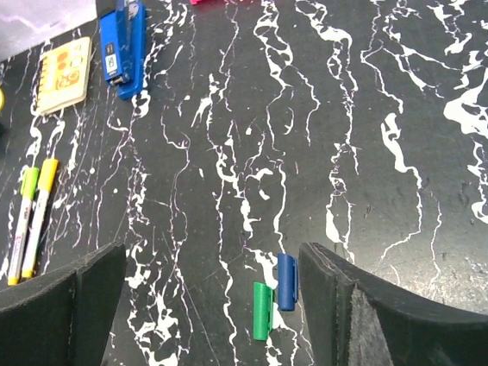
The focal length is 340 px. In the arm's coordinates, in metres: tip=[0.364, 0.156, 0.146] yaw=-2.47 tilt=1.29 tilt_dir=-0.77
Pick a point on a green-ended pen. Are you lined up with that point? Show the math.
Green-ended pen: pixel (262, 321)
Spot straight below the gripper: (285, 290)
Offset right in the picture ≈ -0.017 m
Offset up in the picture ≈ -0.023 m
Picture right, in the arm's axes = (cos(yaw), sin(yaw)) = (cos(-2.47), sin(-2.47)) = (-0.783, -0.622)
Picture up, in the arm's axes = (-sin(yaw), cos(yaw)) = (0.622, -0.783)
Move = offset right × picture right + offset up × picture up = -0.017 × (-0.783, -0.622) + (-0.023) × (0.622, -0.783) = (-0.001, 0.029) m
Target = tip + move = (0.364, 0.156) + (-0.001, 0.029) = (0.363, 0.185) m
Length of the move = √((-0.001)² + 0.029²) = 0.029 m
Lined up (within 0.02 m)? 0.029 ≥ 0.02, so no
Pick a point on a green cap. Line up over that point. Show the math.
Green cap: pixel (28, 185)
Spot straight below the gripper: (285, 290)
Offset right in the picture ≈ -0.300 m
Offset up in the picture ≈ 0.143 m
Picture right, in the arm's axes = (cos(yaw), sin(yaw)) = (cos(-2.47), sin(-2.47)) = (-0.783, -0.622)
Picture up, in the arm's axes = (-sin(yaw), cos(yaw)) = (0.622, -0.783)
Move = offset right × picture right + offset up × picture up = -0.300 × (-0.783, -0.622) + 0.143 × (0.622, -0.783) = (0.324, 0.075) m
Target = tip + move = (0.364, 0.156) + (0.324, 0.075) = (0.688, 0.231) m
Length of the move = √(0.324² + 0.075²) = 0.333 m
Already lined up (within 0.02 m)? 0.333 ≥ 0.02, so no
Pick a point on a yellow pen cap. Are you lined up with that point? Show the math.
Yellow pen cap: pixel (50, 164)
Spot straight below the gripper: (285, 290)
Offset right in the picture ≈ -0.271 m
Offset up in the picture ≈ 0.164 m
Picture right, in the arm's axes = (cos(yaw), sin(yaw)) = (cos(-2.47), sin(-2.47)) = (-0.783, -0.622)
Picture up, in the arm's axes = (-sin(yaw), cos(yaw)) = (0.622, -0.783)
Move = offset right × picture right + offset up × picture up = -0.271 × (-0.783, -0.622) + 0.164 × (0.622, -0.783) = (0.314, 0.040) m
Target = tip + move = (0.364, 0.156) + (0.314, 0.040) = (0.678, 0.196) m
Length of the move = √(0.314² + 0.040²) = 0.317 m
Lined up (within 0.02 m)? 0.317 ≥ 0.02, so no
